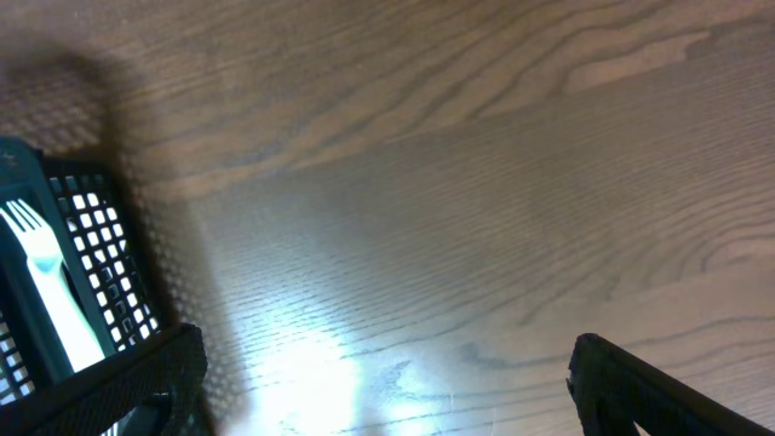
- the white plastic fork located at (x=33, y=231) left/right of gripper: Left.
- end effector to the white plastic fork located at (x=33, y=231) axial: 178 mm.
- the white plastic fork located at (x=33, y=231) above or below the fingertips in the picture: Above.
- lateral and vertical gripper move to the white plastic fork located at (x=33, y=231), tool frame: 255 mm left, 56 mm down.
